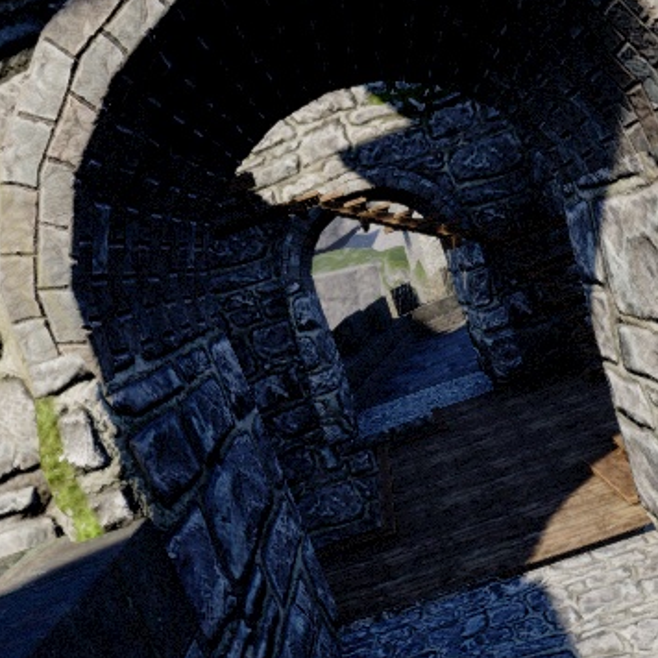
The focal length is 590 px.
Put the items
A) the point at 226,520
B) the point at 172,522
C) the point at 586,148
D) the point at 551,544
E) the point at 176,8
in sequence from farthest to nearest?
the point at 551,544, the point at 586,148, the point at 226,520, the point at 172,522, the point at 176,8

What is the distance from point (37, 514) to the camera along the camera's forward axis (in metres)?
2.81

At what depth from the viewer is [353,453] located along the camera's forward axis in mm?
10874

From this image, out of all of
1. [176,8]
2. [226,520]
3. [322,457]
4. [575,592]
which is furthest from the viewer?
[322,457]

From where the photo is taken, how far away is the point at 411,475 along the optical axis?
26.0 ft

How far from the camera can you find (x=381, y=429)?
1086cm

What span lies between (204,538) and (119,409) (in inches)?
31.5

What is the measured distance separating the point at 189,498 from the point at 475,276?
8.07 meters

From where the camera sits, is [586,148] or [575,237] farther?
[575,237]

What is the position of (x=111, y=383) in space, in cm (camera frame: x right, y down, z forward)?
(-93, 26, 273)

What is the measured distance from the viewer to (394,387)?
47.2 ft

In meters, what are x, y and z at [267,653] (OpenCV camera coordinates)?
(-0.33, 1.80, 3.16)

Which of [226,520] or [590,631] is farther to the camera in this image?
[590,631]

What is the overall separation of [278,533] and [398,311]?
16.4 m

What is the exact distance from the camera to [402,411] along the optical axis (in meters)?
11.6

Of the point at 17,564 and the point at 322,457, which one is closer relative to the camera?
the point at 17,564

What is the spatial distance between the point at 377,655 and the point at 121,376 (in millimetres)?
3135

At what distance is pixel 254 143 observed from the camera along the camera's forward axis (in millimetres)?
4518

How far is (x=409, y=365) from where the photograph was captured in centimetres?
1659

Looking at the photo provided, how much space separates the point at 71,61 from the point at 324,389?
27.3 feet

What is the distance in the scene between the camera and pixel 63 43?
8.27ft

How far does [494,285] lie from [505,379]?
5.55ft

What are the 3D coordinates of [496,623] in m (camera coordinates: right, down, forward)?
(1.29, 2.28, 4.22)
